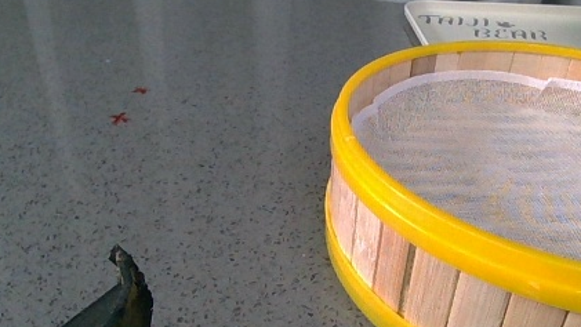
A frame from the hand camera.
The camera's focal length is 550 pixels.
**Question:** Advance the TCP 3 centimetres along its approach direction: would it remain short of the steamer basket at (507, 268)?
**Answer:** Yes

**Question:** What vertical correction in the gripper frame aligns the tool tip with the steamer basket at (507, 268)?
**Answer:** It's 43 millimetres down.

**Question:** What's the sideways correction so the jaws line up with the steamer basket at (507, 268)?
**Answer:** 49 millimetres right, roughly.

